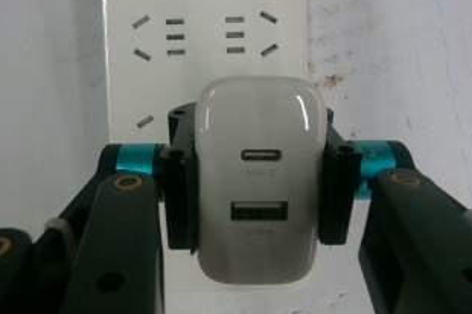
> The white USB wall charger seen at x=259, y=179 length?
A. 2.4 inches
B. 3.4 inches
A
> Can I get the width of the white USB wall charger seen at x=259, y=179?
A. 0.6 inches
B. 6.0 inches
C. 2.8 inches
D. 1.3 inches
D
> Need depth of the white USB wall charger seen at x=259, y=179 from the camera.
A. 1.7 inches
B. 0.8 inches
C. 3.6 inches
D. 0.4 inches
C
